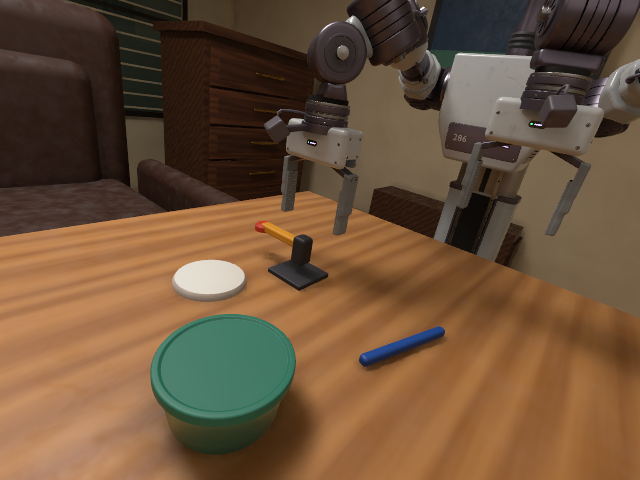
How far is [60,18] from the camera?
1.093m

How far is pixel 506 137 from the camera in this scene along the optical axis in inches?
16.02

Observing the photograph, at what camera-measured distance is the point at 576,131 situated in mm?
363

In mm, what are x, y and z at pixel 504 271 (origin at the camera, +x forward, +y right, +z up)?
(659, 378, -64)

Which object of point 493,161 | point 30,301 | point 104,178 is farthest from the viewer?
point 104,178

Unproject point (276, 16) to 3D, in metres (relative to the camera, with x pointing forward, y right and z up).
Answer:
(3.060, -0.414, 2.125)

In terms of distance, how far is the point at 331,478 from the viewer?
245 mm

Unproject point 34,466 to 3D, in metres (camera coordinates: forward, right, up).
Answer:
(0.222, -0.197, -0.156)

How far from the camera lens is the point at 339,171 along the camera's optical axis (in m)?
0.459

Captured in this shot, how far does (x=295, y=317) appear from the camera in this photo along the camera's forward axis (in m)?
0.416

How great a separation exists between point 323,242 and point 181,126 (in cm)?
196.3

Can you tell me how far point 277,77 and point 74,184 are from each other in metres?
1.522

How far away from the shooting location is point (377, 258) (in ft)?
2.038

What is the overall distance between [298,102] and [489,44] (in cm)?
133.1

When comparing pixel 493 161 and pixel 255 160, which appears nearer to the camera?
pixel 493 161

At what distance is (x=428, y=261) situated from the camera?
2.119 ft

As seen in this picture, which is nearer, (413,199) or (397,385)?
(397,385)

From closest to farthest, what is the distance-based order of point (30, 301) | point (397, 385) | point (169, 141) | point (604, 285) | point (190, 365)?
point (190, 365)
point (397, 385)
point (30, 301)
point (604, 285)
point (169, 141)

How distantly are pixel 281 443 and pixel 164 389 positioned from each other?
0.344ft

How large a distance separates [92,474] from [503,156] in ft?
3.007

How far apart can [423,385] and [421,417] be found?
42mm

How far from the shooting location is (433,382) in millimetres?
350
